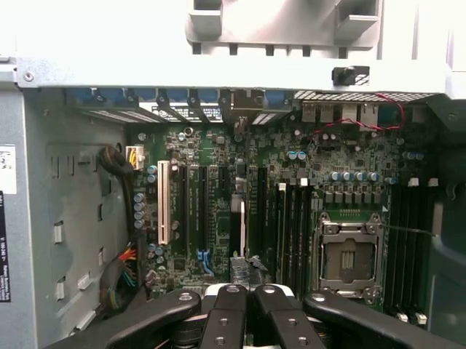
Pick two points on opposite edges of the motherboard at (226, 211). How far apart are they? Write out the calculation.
Actual span: about 27.5 cm
Endpoints: (134, 213), (392, 208)
Span in pixels = sqrt((392 - 134)^2 + (213 - 208)^2) = 258 px
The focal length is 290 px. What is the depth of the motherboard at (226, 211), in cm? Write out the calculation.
Distance from the camera = focal length * actual span / span in pixels = 290 * 27.5 / 258 = 30.9 cm
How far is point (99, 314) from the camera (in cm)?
23.5
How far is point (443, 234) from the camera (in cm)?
30.0
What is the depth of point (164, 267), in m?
0.310
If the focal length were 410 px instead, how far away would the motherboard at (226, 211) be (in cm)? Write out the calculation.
Distance from the camera = focal length * actual span / span in pixels = 410 * 27.5 / 258 = 43.7 cm
